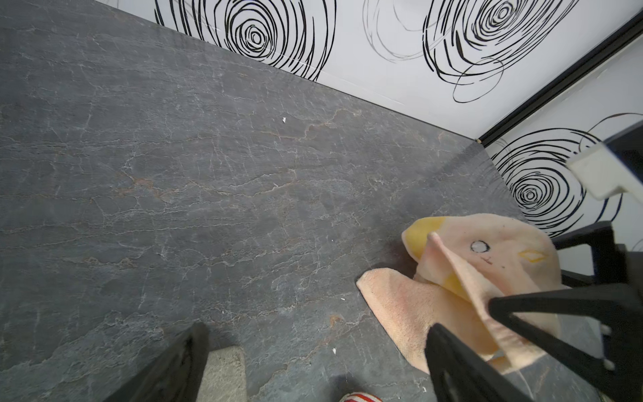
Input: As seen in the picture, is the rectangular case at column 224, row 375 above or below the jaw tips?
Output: below
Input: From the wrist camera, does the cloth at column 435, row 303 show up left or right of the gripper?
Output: right
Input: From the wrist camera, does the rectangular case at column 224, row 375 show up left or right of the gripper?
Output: left
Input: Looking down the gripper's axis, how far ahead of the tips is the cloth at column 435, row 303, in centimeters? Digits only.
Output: 12.8
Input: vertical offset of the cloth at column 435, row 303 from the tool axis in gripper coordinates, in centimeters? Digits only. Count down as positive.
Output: 13.5
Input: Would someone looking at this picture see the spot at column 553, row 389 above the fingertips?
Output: no
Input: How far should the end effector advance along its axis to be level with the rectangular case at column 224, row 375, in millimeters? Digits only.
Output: 35
